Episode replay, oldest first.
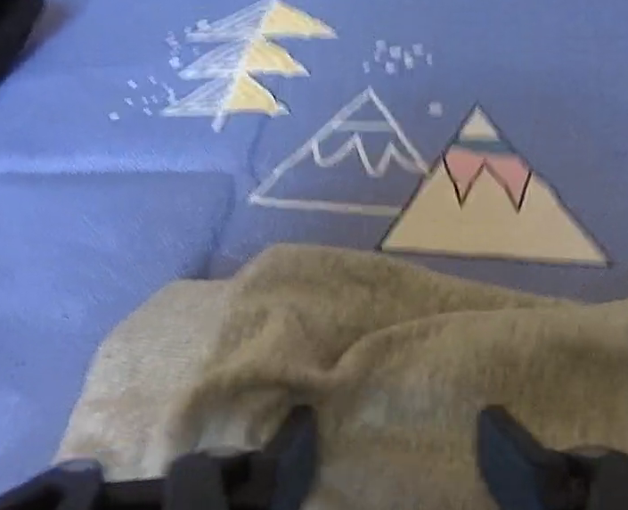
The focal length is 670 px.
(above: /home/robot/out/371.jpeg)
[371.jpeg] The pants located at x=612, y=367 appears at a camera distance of 16 cm.
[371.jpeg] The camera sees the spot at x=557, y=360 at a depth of 16 cm.
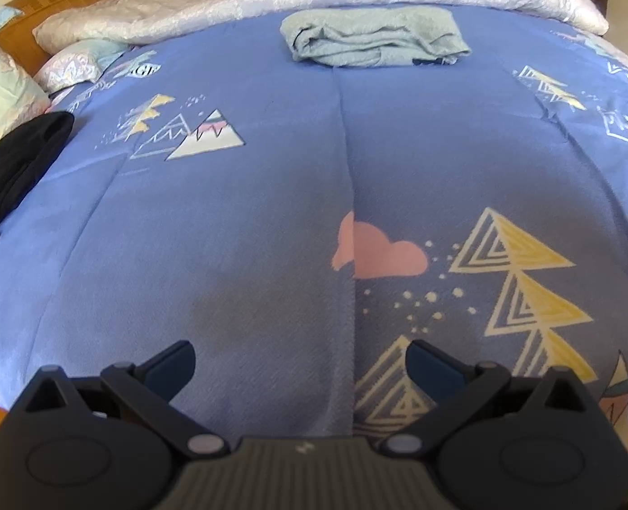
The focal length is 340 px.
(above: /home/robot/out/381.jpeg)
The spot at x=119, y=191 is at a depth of 29 cm.
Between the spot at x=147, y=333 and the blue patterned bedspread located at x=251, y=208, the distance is 11 cm.
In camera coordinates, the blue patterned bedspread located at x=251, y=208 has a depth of 24 cm.
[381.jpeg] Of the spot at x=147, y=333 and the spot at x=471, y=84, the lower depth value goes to the spot at x=147, y=333.
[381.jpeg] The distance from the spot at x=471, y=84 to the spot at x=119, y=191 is 41 cm.
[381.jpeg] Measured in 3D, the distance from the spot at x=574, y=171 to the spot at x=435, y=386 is 25 cm.
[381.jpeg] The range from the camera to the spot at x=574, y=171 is 22 cm.
